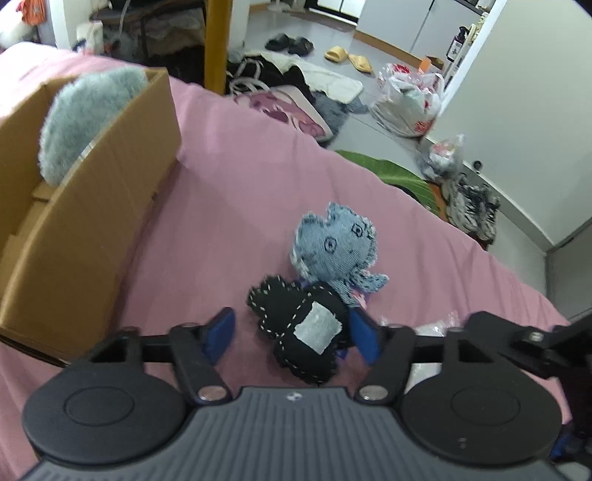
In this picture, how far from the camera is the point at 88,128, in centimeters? 11.6
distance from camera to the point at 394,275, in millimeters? 205
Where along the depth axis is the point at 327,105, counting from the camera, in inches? 41.6
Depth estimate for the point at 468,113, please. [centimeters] 82.0
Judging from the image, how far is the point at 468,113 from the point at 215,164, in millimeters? 1059
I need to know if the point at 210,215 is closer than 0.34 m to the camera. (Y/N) Y
